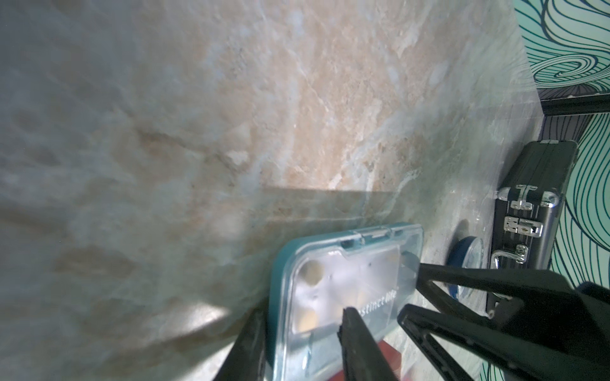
The sideways correction needed to align the end effector with the black case near x=530, y=200 is 333 mm right.
The forward distance from the fingertips along the approach axis to the black case near x=530, y=200 is 209 mm.
